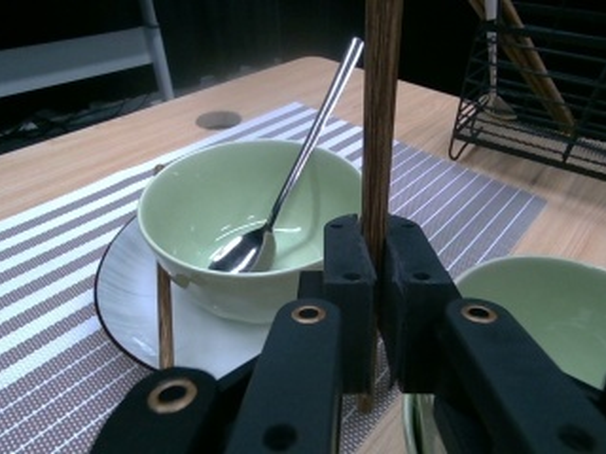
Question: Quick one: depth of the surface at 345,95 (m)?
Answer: 0.516 meters, roughly.

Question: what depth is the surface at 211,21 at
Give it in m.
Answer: The surface at 211,21 sits about 2.157 meters away.

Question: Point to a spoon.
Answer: 290,180

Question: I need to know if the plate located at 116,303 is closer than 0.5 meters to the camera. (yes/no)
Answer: yes

